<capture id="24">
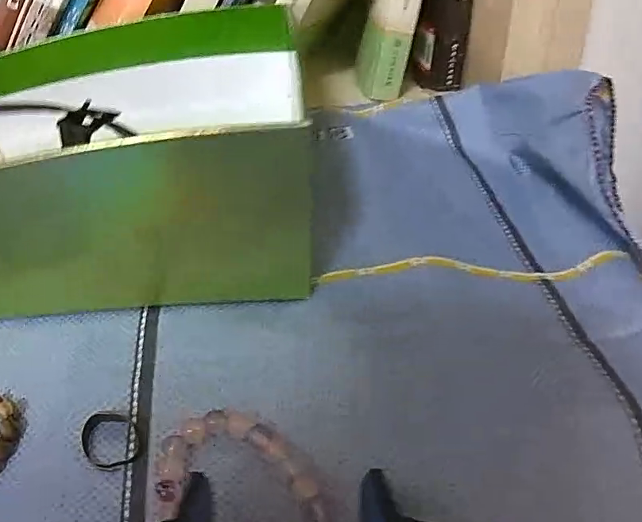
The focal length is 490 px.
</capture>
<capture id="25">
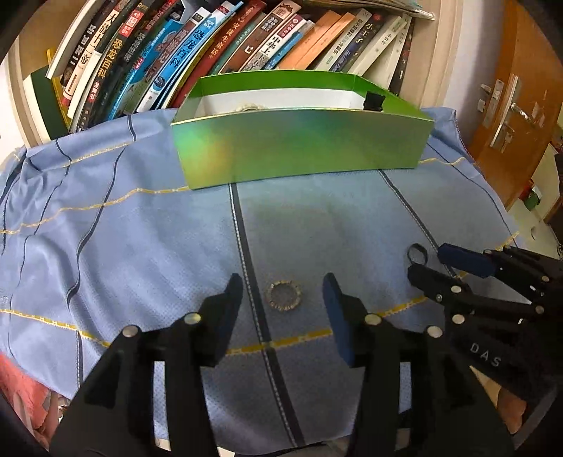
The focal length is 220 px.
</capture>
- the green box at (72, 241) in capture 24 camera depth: 15.7 centimetres.
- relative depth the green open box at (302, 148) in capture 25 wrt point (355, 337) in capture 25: 12.1 centimetres.
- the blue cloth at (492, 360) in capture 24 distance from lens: 16.6 centimetres.
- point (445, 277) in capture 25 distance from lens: 11.0 centimetres.
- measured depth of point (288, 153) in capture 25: 19.3 centimetres.
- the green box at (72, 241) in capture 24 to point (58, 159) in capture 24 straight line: 3.4 centimetres.
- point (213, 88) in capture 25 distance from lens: 28.9 centimetres.
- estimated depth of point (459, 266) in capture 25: 13.4 centimetres.
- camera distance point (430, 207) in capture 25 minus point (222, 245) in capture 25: 3.4 centimetres.
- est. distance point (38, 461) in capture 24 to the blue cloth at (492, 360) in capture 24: 16.3 centimetres.
